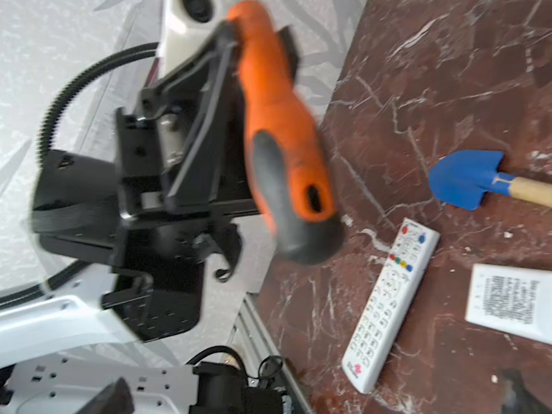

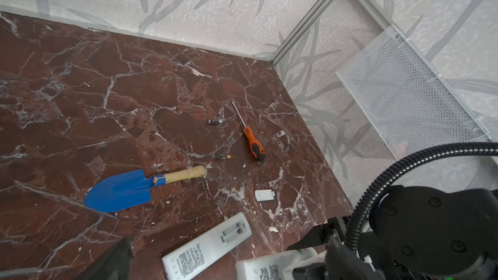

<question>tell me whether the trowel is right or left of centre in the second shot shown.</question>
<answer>left</answer>
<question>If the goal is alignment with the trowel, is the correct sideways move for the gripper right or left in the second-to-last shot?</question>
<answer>right</answer>
